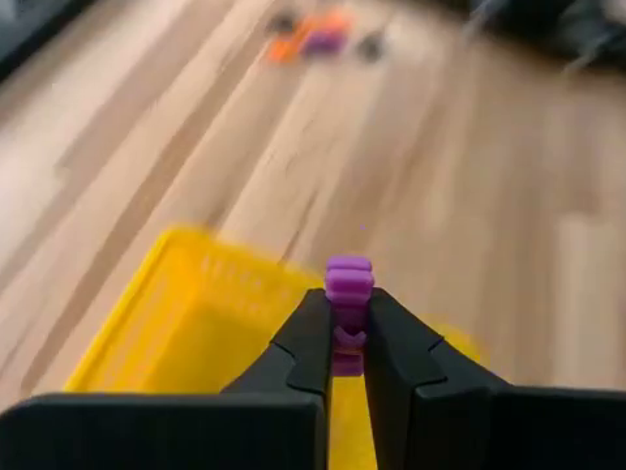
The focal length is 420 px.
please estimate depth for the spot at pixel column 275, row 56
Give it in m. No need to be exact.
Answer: about 0.35 m
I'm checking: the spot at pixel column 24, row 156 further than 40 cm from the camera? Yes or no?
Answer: no
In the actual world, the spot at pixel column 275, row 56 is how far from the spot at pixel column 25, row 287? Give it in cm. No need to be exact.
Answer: about 25 cm
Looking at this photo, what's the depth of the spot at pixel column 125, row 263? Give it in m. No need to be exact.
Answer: about 0.24 m
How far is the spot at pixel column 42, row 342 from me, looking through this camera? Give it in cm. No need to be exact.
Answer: about 21 cm
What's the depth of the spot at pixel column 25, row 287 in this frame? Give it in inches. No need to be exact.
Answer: about 9 in
